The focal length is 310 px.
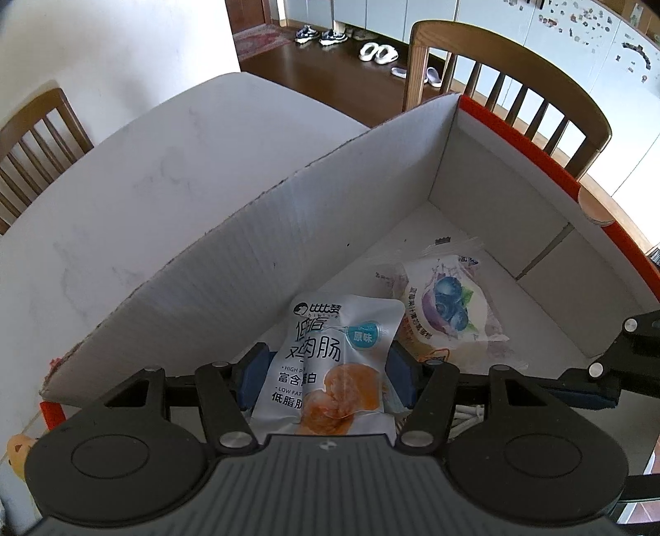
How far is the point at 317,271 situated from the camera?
0.195m

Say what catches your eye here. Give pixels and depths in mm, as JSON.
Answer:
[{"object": "white counter", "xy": [144, 173], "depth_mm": 282}]

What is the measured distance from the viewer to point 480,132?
0.519ft

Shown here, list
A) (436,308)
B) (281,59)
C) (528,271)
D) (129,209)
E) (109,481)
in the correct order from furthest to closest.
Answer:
(281,59)
(129,209)
(528,271)
(436,308)
(109,481)

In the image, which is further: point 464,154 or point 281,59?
point 281,59

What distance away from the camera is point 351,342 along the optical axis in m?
0.147

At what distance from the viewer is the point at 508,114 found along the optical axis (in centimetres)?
51.2

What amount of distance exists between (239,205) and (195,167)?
79 mm

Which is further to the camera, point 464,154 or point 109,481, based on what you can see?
point 464,154

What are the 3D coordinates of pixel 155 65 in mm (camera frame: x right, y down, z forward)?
(-573, -698, 730)

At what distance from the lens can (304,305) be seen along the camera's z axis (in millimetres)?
178

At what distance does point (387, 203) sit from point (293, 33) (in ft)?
8.826

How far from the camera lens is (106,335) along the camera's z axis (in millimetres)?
98

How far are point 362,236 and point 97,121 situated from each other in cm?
105.6

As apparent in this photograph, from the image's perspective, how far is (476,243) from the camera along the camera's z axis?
22.8 cm

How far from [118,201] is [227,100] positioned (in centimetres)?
18.3

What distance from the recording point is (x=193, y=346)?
0.149 metres

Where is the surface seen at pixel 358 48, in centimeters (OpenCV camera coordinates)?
(22.5, -168.1, 183.4)
